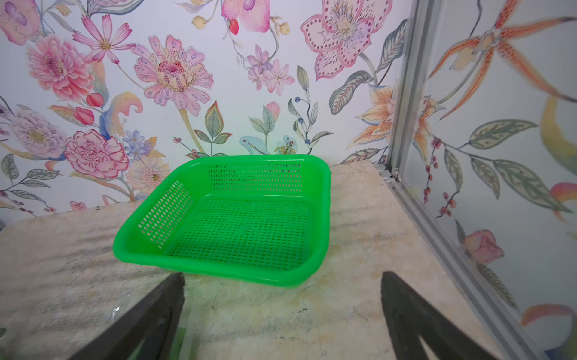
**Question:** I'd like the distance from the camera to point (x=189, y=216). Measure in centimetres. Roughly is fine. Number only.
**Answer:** 51

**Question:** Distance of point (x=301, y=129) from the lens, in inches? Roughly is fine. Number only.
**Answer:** 20

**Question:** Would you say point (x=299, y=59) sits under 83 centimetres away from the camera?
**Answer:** yes

